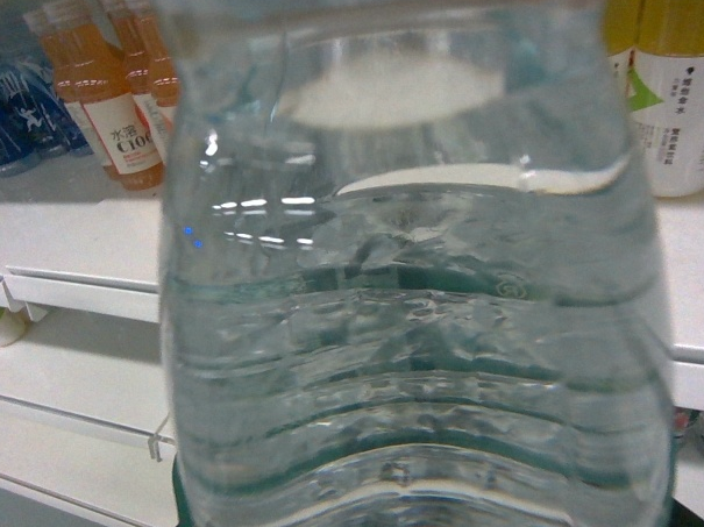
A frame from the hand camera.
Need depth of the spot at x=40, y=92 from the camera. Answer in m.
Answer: Roughly 0.685 meters from the viewpoint.
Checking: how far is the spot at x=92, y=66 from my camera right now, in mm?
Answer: I'd say 493 millimeters.
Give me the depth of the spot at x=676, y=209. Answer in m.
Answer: 0.318 meters or so.
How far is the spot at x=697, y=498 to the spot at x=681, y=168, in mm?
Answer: Somewhere around 339 millimeters.
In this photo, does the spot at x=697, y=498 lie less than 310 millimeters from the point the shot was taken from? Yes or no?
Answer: No.
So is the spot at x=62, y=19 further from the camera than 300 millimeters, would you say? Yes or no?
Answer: Yes.
